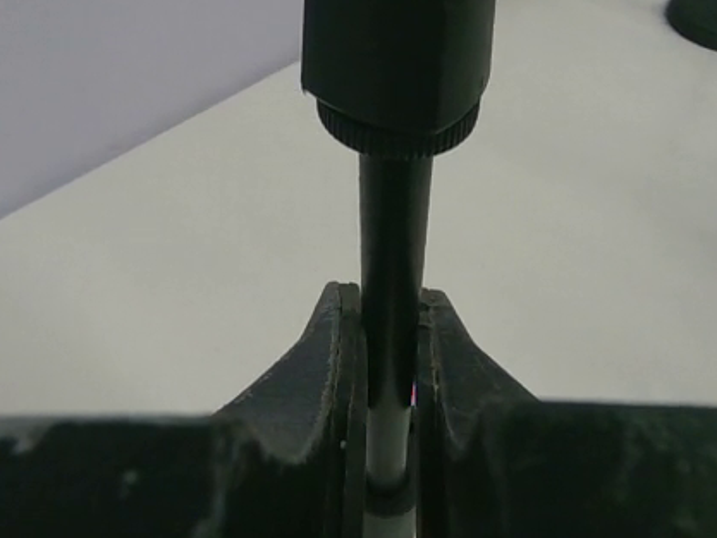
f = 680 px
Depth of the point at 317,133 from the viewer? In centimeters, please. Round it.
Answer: 51 centimeters
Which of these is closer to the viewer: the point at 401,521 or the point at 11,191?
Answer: The point at 401,521
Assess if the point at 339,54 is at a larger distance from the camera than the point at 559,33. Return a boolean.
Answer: False
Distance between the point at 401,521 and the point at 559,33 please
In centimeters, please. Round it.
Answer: 58 centimeters
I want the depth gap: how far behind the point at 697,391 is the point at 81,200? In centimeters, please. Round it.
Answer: 10 centimeters
